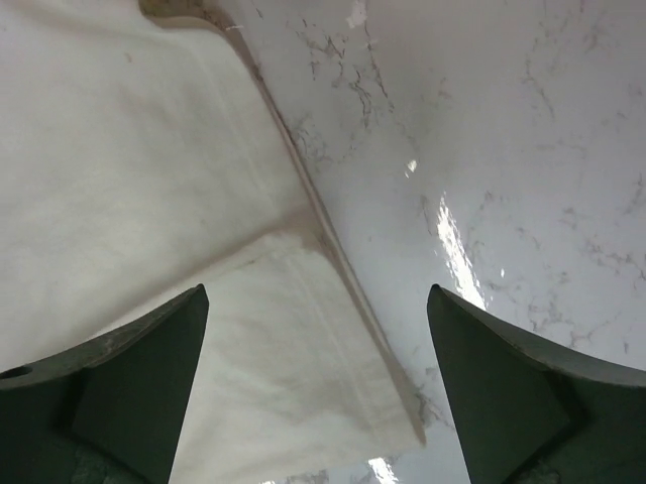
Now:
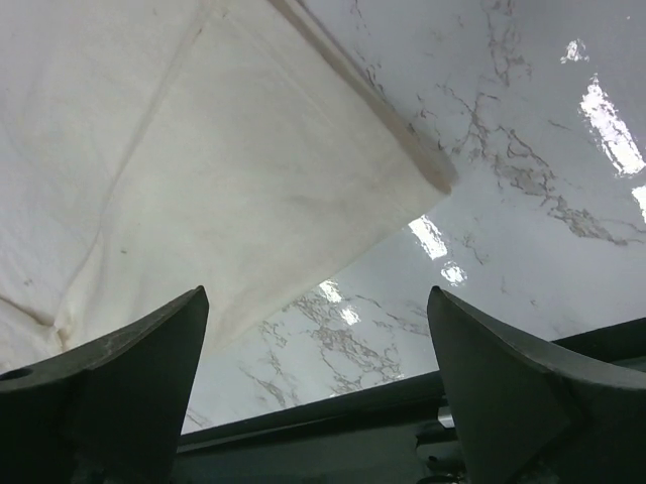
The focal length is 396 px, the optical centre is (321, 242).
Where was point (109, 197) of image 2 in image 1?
hidden
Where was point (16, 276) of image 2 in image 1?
out of view
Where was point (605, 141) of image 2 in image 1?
out of view
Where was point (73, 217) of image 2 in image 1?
hidden
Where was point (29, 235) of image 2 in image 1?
out of view
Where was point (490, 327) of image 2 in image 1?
on the gripper
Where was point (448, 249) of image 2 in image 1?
out of view
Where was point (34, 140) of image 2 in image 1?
hidden
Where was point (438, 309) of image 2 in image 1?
on the gripper
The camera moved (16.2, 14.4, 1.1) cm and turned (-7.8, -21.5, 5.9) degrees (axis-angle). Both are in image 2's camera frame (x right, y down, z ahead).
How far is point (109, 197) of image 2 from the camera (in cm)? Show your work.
Match in image 1: hidden, so can't triangulate
Estimated depth ≈ 30.3 cm
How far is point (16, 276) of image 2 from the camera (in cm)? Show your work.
Match in image 1: out of view, so can't triangulate
Estimated depth ≈ 43.8 cm
